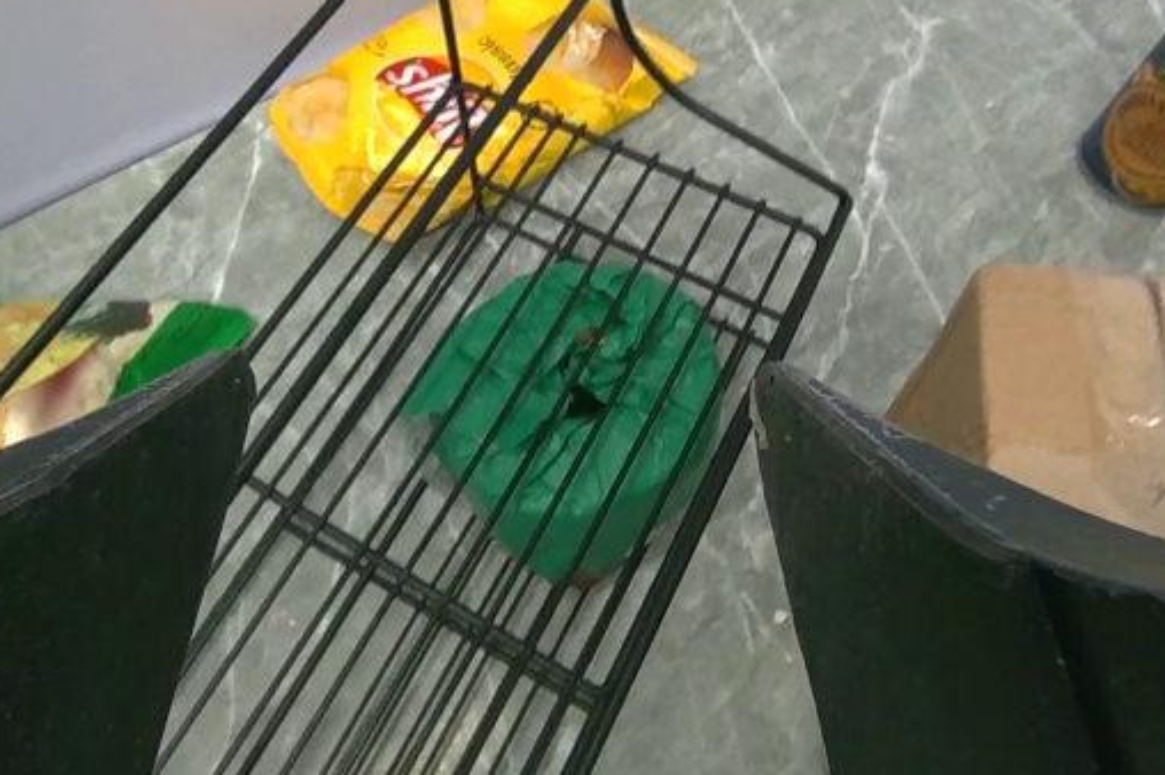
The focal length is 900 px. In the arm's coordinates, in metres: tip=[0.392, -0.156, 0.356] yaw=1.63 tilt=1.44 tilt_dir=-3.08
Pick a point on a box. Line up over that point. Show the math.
Box: pixel (1115, 393)
Going straight down, the gripper lands at: (546, 669)
Gap right in the picture ≈ 0.178 m
Gap up in the picture ≈ 0.049 m
Picture right, in the arm's axes = (cos(yaw), sin(yaw)) = (cos(1.63), sin(1.63)) = (-0.059, 0.998)
Picture up, in the arm's axes = (-sin(yaw), cos(yaw)) = (-0.998, -0.059)
Move = gap right × picture right + gap up × picture up = 0.178 × (-0.059, 0.998) + 0.049 × (-0.998, -0.059) = (-0.059, 0.175) m
Goal = tip + move = (0.392, -0.156) + (-0.059, 0.175) = (0.333, 0.019) m
Length of the move = √((-0.059)² + 0.175²) = 0.185 m
Lined up before moving (within 0.02 m)? 0.185 ≥ 0.02, so no
